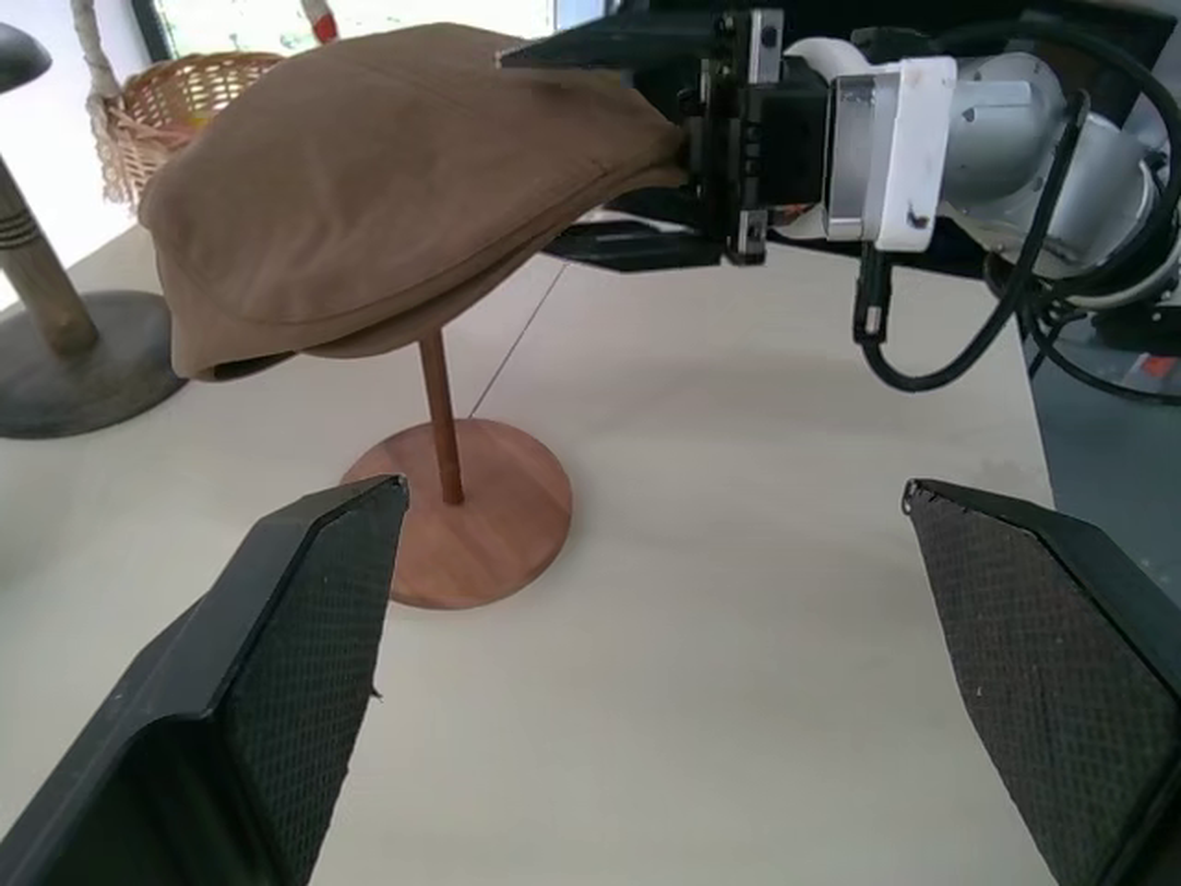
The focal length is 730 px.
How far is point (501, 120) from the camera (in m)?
0.248
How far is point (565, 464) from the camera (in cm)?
45.5
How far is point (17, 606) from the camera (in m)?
0.366
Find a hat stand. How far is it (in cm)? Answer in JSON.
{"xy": [456, 526], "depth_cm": 40.1}
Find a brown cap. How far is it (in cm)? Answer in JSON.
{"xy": [397, 176], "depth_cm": 24.6}
